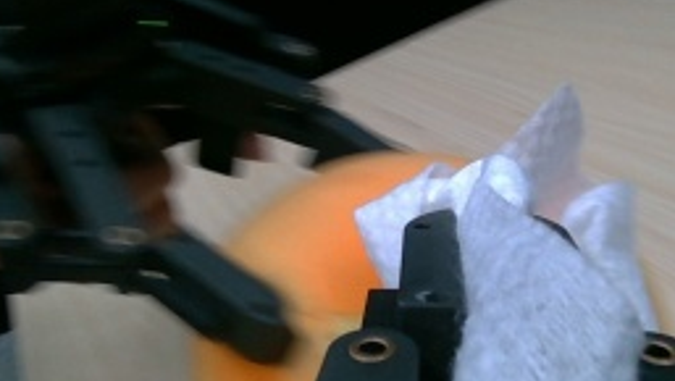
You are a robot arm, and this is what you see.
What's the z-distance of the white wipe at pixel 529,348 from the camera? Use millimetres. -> 63 millimetres
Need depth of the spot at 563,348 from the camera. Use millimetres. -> 62 millimetres
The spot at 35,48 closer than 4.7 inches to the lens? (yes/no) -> no
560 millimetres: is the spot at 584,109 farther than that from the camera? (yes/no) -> no
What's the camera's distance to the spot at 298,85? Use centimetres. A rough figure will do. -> 19 centimetres
